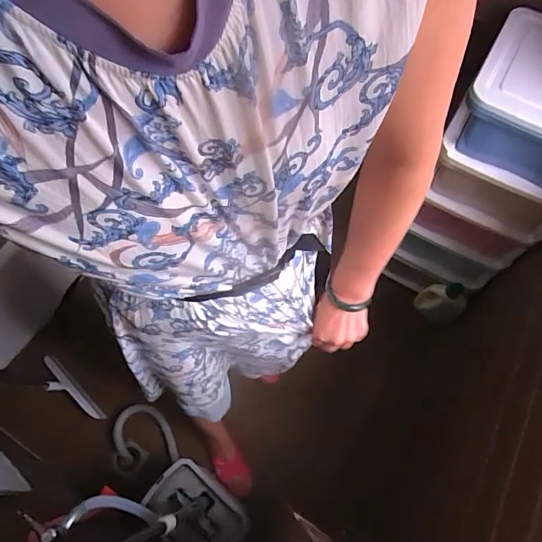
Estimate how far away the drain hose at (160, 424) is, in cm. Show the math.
Endpoints: (112, 439), (175, 440)
True size ≈ 19.7 cm
Apparent size = sqrt((175 - 112)^2 + (440 - 439)^2) = 63 px
Focal length ≈ 420 px
Depth = focal length * true size / apparent size = 420 * 19.7 / 63 = 131.3 cm
